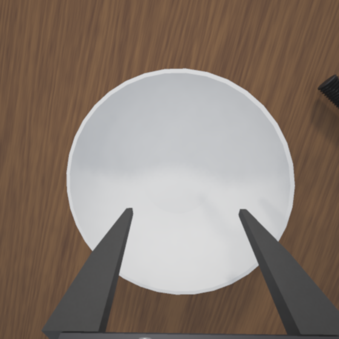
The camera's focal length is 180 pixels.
Length of the straight line joining pixel [250, 250] and the bowl seen at [180, 178]? No need to be exact. Tell me briefly. Answer: From pixel [250, 250] to the bowl seen at [180, 178] it is 4 in.
How far away from the viewer does the bowl seen at [180, 178] sit? No need to be exact. Tell me briefly. Answer: The bowl seen at [180, 178] is at a depth of 8 in.
Pixel [191, 130] is less than 5 in from camera, true? Yes or no? Answer: No.
How far away does pixel [295, 136] sit from the point where this was shot? No need to be exact. Tell me briefly. Answer: Pixel [295, 136] is at a depth of 7 in.
